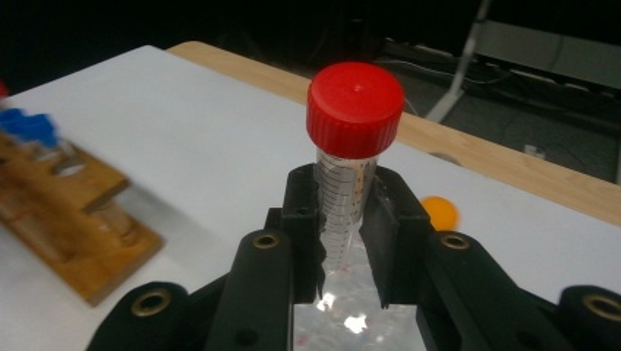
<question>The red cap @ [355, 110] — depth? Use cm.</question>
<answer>5.5 cm</answer>
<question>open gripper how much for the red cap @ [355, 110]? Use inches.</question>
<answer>0.6 in</answer>
